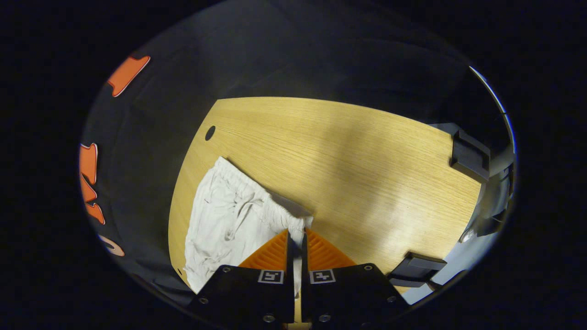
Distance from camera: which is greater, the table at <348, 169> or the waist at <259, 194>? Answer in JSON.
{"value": "waist"}
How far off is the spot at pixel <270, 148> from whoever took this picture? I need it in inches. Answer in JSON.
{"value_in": 10.1}
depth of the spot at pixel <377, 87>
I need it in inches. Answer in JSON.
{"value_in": 20.2}
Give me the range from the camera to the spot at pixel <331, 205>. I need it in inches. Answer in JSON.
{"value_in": 7.1}
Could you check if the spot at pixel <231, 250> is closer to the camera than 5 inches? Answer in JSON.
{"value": false}
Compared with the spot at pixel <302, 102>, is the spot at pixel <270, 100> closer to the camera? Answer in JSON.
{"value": false}
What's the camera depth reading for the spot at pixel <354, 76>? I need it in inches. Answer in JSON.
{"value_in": 19.3}
